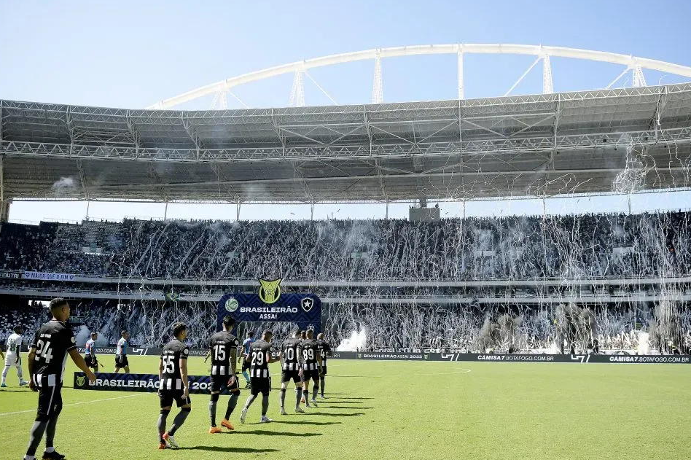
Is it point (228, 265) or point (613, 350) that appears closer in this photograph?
point (613, 350)

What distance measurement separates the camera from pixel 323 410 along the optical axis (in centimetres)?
1441

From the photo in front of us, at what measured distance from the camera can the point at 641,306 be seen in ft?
167

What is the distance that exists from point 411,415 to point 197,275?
160 ft

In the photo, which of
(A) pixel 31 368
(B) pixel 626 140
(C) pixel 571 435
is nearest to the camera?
(A) pixel 31 368

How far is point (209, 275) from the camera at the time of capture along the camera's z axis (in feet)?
193

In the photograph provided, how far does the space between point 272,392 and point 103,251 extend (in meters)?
47.5

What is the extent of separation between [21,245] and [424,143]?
136ft

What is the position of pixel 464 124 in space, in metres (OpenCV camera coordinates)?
(9.61, -8.52, 47.52)

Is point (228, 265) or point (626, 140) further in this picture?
point (228, 265)

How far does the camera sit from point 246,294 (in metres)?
30.3

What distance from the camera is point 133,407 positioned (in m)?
14.6

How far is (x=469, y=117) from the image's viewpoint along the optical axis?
46426mm

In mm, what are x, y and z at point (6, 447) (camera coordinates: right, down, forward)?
(-5070, 3245, 8745)

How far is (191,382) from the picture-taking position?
1788cm

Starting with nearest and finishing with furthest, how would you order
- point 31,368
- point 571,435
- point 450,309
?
point 31,368
point 571,435
point 450,309

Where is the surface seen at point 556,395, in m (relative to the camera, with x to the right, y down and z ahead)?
(6.23, 4.88, 17.43)

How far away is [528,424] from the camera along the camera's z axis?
452 inches

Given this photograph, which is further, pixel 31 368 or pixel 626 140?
pixel 626 140

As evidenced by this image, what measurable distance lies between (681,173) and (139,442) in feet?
183

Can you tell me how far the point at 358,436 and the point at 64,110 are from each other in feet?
144

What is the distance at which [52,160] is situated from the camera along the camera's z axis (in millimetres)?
53972

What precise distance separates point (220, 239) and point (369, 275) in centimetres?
1686
